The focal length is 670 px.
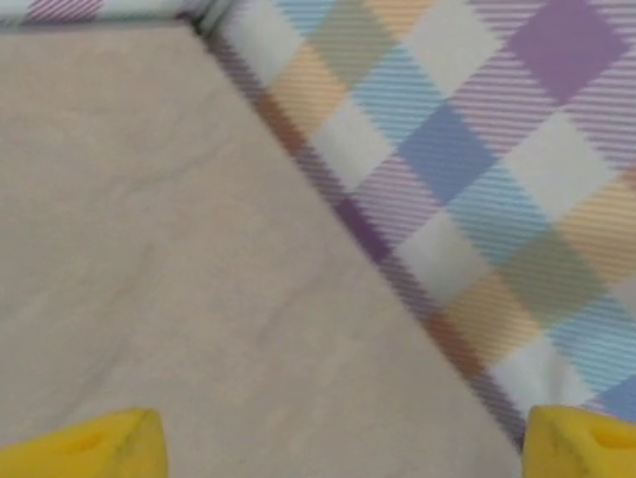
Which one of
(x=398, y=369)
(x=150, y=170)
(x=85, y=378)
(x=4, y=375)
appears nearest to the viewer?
(x=4, y=375)

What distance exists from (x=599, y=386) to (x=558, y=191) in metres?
0.219

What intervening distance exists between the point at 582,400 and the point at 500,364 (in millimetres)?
95

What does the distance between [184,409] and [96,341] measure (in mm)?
82

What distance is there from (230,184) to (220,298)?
142 mm

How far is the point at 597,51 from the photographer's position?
2.056 feet

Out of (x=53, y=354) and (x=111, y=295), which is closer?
(x=53, y=354)

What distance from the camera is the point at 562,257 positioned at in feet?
2.316

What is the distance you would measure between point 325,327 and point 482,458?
8.15 inches

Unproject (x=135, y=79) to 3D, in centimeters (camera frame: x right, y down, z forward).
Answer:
(-18.9, -16.6, 68.8)

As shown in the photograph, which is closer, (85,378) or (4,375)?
(4,375)

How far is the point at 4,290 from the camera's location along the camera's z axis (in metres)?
0.477

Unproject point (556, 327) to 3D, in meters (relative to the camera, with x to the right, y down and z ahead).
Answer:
(0.262, 0.096, 0.731)

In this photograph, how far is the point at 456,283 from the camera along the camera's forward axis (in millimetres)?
783

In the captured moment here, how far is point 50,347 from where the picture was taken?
47.3 centimetres

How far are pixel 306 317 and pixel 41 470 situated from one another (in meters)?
0.570

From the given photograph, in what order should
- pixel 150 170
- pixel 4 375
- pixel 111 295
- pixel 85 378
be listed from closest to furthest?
pixel 4 375 → pixel 85 378 → pixel 111 295 → pixel 150 170

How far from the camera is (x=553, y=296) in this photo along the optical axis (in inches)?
28.46

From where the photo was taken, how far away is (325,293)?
0.678 m

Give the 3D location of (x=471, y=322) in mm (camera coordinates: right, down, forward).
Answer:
(181, 97, 786)

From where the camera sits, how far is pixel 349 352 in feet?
2.133

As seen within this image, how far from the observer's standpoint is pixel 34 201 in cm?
53.2

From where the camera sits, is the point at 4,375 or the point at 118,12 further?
the point at 118,12
